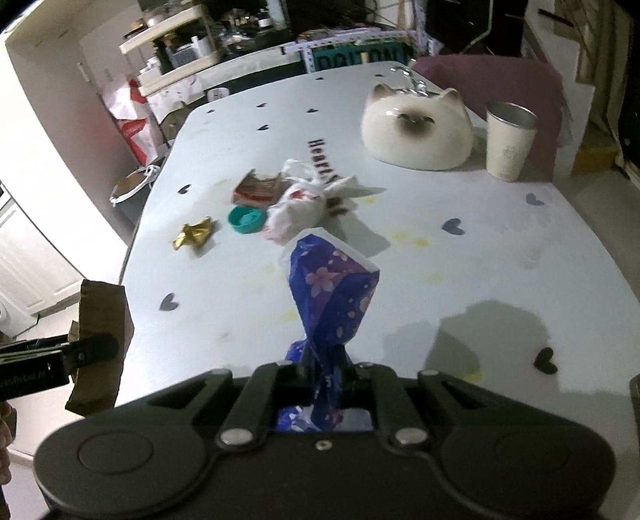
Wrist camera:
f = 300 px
So how far away from us is the blue floral plastic wrapper at x=332, y=296 in this picture (meters)? 0.135 m.
Pixel x=431, y=242 or pixel x=227, y=70, which one's closer? Looks like pixel x=431, y=242.
What's the camera's distance to pixel x=571, y=341 (meters)? Pixel x=571, y=341 sits about 0.227 m away.
i need the depth for pixel x=453, y=123
[meters] 0.345 m.
I want to know how far the blue floral plastic wrapper at x=332, y=296 is from pixel x=431, y=242. [meters] That's roughly 0.234 m.
Determine whether pixel x=410, y=191 is positioned farther from the camera than pixel x=562, y=311. (yes/no) yes
Taking 0.6 m as the threshold, is pixel x=235, y=245 beyond it from the camera? (yes/no) no
